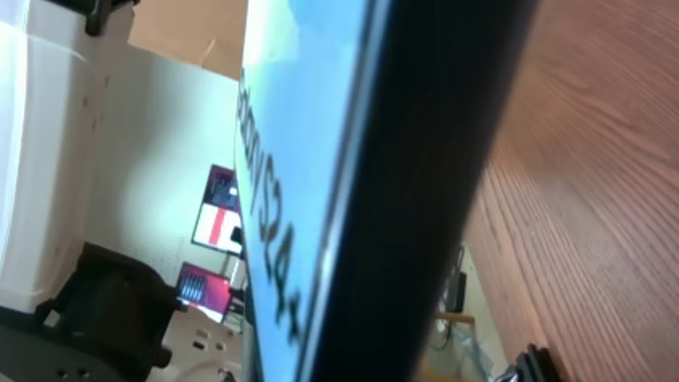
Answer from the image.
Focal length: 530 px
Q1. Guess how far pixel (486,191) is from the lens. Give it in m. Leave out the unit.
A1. 0.757

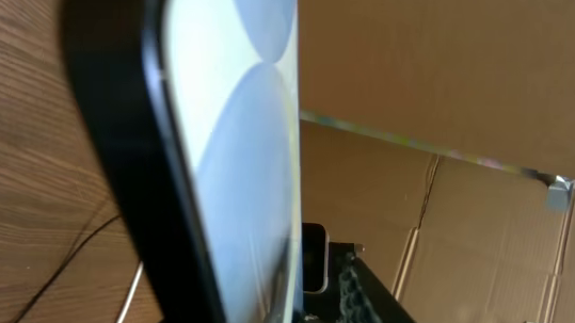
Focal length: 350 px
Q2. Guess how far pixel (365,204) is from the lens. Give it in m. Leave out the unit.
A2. 0.982

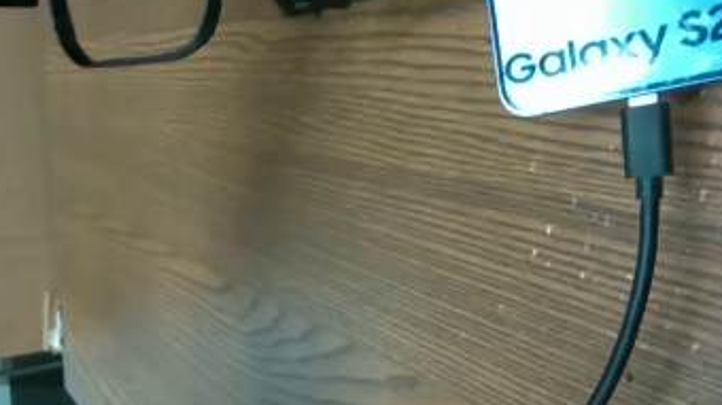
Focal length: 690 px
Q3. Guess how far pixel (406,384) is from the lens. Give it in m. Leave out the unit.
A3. 0.316

